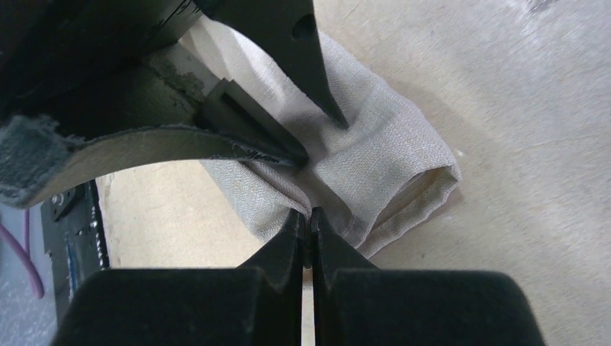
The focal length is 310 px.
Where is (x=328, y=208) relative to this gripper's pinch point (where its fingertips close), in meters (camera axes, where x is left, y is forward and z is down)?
(-0.010, 0.001, -0.001)

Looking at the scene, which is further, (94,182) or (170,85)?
(94,182)

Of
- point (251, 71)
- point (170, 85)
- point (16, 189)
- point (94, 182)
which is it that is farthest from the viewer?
point (94, 182)

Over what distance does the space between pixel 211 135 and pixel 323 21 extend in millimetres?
112

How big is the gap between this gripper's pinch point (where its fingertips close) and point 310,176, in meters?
0.018

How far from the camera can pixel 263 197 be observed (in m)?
0.139

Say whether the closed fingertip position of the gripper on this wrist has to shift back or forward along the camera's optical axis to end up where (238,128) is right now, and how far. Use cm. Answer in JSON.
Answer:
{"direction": "back", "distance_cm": 2.4}

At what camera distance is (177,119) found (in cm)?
9.3

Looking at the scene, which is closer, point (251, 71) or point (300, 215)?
point (300, 215)

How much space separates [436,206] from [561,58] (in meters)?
0.071

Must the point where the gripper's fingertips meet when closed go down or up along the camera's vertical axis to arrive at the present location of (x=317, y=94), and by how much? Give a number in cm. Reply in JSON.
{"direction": "up", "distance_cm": 4.7}

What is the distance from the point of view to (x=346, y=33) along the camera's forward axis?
0.169 metres

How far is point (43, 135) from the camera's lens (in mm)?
56

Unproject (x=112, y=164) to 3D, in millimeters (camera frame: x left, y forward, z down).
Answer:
(52, 81, -4)

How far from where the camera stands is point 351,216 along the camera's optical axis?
0.140 meters

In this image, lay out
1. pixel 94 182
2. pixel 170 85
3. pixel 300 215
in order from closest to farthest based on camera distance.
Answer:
pixel 170 85 → pixel 300 215 → pixel 94 182

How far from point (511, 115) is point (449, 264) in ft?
0.214

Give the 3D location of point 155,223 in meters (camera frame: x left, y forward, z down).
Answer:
(0.130, 0.261, 0.038)

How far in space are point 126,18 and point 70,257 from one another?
0.375 metres

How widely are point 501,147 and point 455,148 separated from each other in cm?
1.7

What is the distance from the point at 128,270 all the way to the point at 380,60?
15.1 cm

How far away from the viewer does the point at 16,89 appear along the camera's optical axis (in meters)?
0.052

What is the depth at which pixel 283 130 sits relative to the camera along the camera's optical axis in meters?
0.160

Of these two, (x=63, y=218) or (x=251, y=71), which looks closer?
(x=251, y=71)

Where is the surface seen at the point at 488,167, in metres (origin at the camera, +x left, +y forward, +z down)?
(-0.071, 0.126, -0.004)

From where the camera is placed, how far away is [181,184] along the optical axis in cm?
24.4

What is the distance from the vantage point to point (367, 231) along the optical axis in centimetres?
13.5
